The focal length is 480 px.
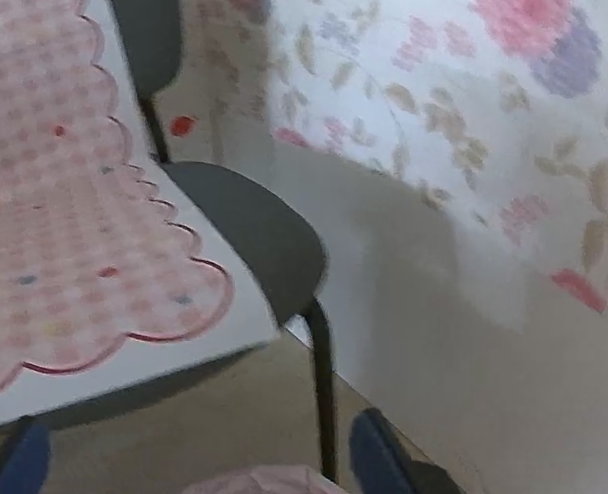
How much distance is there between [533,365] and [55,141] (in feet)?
2.172

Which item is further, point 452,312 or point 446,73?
point 452,312

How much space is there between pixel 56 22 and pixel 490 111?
20.35 inches

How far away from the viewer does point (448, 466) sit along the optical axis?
0.717m

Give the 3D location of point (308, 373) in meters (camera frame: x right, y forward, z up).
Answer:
(0.012, 0.918, -0.242)

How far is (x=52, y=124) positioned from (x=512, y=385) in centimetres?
67.9

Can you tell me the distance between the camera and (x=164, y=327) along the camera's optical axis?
32.2 centimetres

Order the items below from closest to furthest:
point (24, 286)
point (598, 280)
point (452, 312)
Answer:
point (24, 286), point (598, 280), point (452, 312)

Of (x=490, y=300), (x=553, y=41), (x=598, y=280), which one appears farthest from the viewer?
(x=490, y=300)

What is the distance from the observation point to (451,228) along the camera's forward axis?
59.2 cm

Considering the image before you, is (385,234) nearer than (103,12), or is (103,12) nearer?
(103,12)

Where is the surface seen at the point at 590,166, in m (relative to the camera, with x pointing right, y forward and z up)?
(0.289, 0.417, 0.086)

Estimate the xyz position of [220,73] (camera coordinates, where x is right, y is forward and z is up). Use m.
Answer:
(-0.147, 0.882, 0.336)

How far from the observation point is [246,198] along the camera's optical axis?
1.584 feet

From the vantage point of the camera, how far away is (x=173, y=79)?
0.595 metres

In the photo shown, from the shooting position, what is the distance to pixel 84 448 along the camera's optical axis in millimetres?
723

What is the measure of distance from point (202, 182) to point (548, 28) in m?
0.408

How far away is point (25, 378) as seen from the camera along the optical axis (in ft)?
0.902

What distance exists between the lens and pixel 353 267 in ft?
2.546

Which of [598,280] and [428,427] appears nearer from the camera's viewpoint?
[598,280]

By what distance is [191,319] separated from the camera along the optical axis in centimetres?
33.1

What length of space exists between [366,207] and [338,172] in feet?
0.232

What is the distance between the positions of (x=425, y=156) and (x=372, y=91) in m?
0.112
